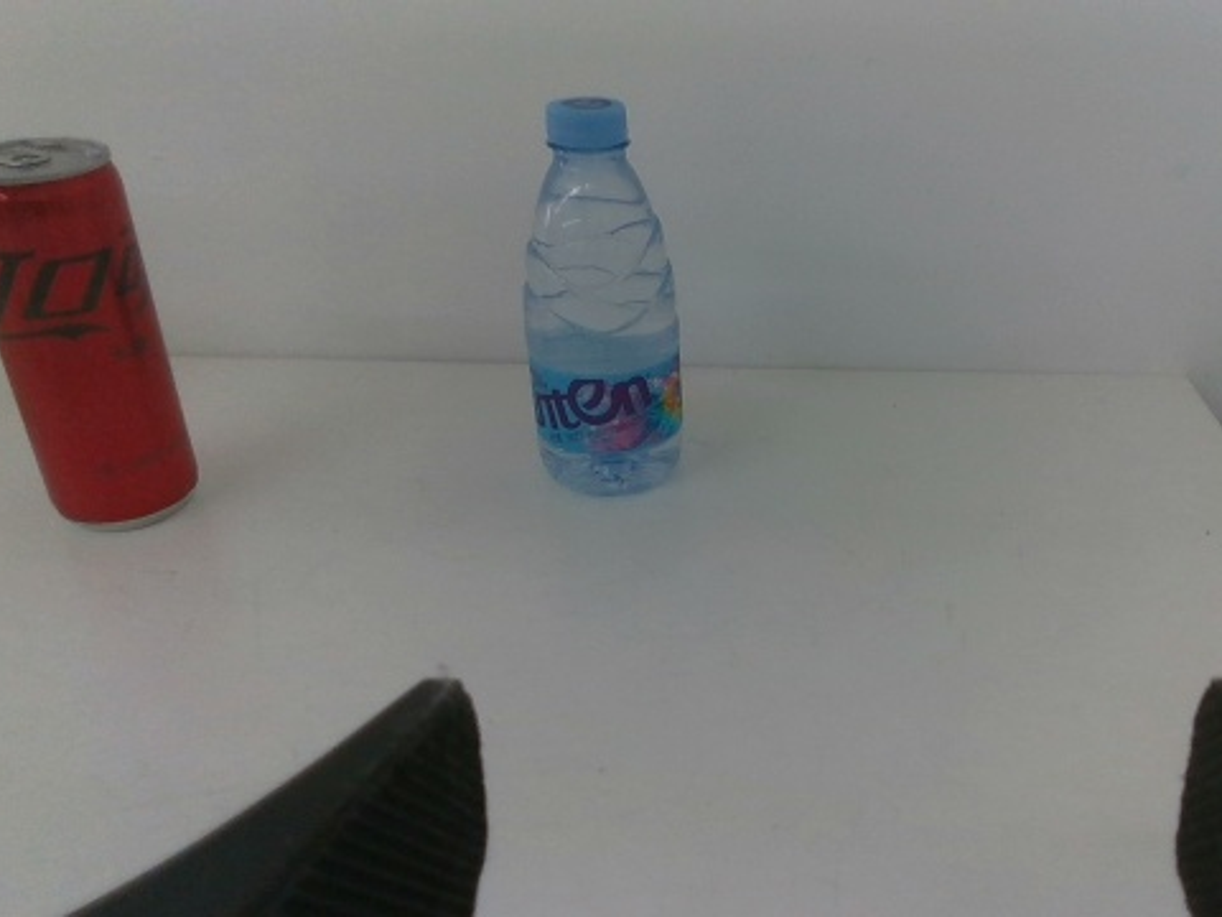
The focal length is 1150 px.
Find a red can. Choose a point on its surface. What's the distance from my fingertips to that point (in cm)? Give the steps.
Where the fingertips would meet: pixel (828, 774), depth ≈ 11.9 cm
Red can: pixel (70, 329), depth ≈ 44.4 cm
Forward = object depth - fingertip depth = 44.4 - 11.9 = 32.5 cm
Right of the fingertips ≈ -27.1 cm
Down from the fingertips ≈ -8.4 cm
Total distance = √(forward² + right² + down²) = √(32.5² + (-27.1)² + (-8.4)²) = 43.1 cm
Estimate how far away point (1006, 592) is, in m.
0.46
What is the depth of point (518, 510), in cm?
51.1
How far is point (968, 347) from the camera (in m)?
0.65
